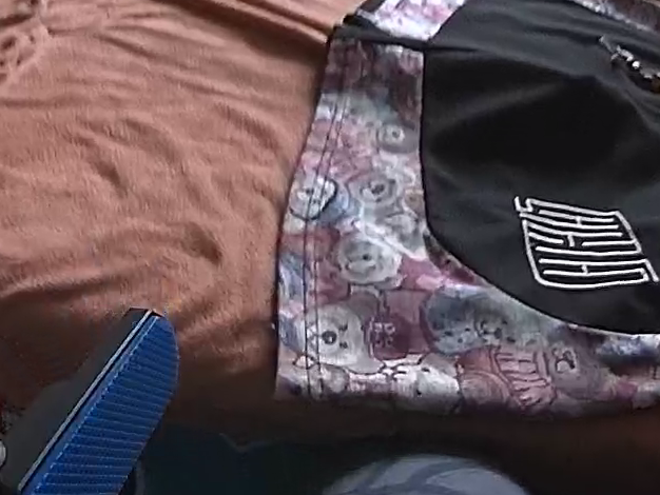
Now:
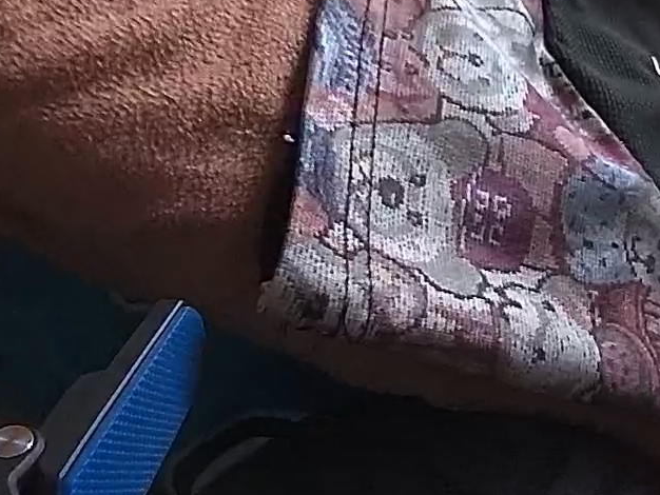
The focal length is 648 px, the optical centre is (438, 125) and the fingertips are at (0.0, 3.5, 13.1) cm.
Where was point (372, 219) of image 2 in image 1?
[319, 351]
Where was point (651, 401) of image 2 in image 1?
[505, 406]
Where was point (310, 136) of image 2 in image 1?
[282, 323]
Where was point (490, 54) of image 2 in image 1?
[377, 250]
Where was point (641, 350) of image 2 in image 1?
[494, 380]
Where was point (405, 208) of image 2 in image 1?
[337, 342]
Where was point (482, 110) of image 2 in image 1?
[372, 283]
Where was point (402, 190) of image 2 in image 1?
[335, 334]
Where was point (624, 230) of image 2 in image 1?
[473, 319]
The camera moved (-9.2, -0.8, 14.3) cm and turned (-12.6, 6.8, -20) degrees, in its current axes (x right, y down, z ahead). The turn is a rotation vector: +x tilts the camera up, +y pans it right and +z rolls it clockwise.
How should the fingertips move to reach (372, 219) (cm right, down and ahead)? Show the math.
In image 1: (319, 351)
Lens distortion: too large to triangulate
Depth ≈ 13.2 cm
Right of the camera = (x - centre x) × depth / focal length = (372 - 438) × 13.2 / 648 = -1.3 cm
Down from the camera = (y - centre y) × depth / focal length = (219 - 125) × 13.2 / 648 = 1.9 cm
From the fingertips = (right, down, depth) - fingertips = (-1.3, 1.9, 13.2) - (0.0, 3.5, 13.1) = (-1.3, -1.6, 0.1) cm
If I closed now, would that point be between the fingertips? maybe
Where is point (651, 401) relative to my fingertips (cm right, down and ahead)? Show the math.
In image 1: (505, 406)
Lens distortion: too large to triangulate
Depth ≈ 14.6 cm
Right of the camera ≈ 5.3 cm
Down from the camera ≈ 7.0 cm
From the fingertips = (right, down, depth) - fingertips = (5.3, 7.0, 14.6) - (0.0, 3.5, 13.1) = (5.3, 3.5, 1.5) cm
If I closed now, would that point be between the fingertips? no
